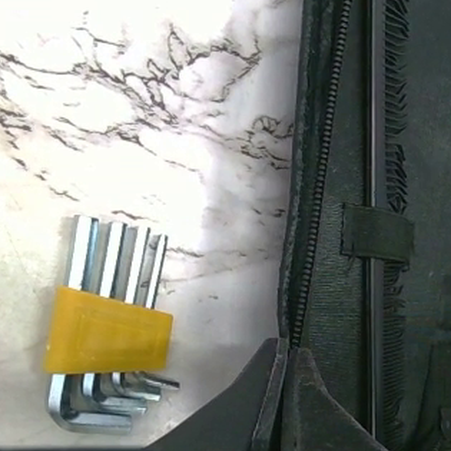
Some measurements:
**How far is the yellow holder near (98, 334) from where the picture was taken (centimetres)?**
~15.2 centimetres

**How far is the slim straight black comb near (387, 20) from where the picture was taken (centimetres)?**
~19.2 centimetres

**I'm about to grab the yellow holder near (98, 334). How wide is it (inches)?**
~0.8 inches

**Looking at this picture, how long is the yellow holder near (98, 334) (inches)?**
~1.3 inches

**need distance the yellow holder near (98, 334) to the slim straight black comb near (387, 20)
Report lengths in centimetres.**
~14.0 centimetres

